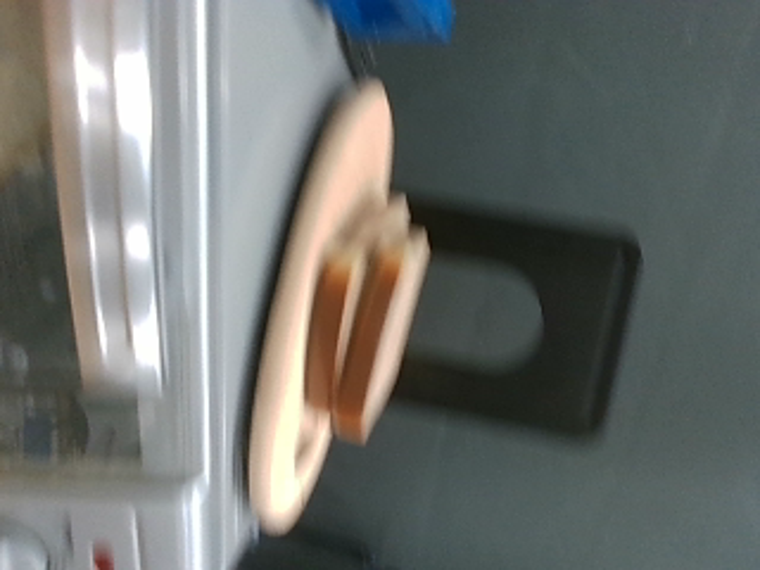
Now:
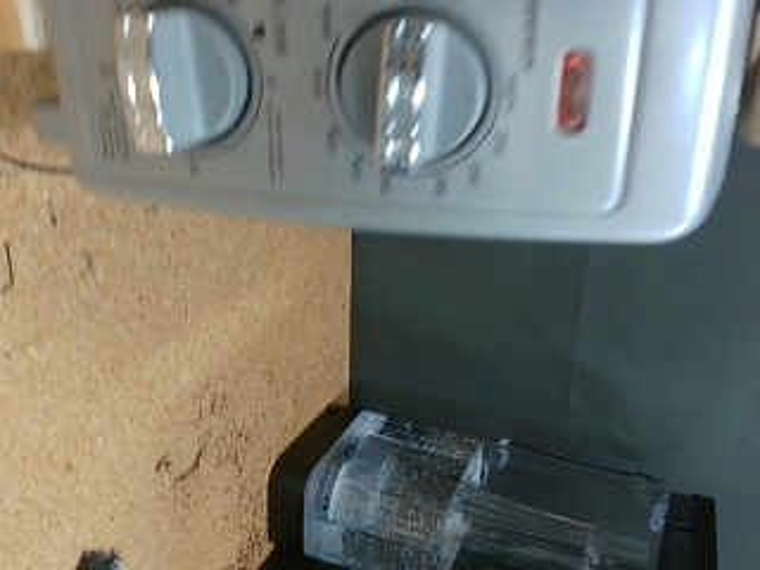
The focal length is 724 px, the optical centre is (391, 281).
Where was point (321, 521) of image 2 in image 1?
out of view
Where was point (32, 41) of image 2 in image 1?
out of view
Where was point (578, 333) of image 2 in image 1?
hidden
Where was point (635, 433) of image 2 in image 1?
[354, 530]
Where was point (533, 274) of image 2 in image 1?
hidden
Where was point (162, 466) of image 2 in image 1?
out of view
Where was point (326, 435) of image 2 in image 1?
hidden
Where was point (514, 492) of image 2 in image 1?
out of view
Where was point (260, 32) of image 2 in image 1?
out of view
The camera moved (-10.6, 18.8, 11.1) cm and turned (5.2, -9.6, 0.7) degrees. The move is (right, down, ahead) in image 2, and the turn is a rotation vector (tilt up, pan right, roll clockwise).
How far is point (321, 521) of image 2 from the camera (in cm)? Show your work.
In image 1: out of view, so can't triangulate
Estimated depth ≈ 53.8 cm
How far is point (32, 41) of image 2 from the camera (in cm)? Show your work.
In image 1: out of view, so can't triangulate
Estimated depth ≈ 20.4 cm
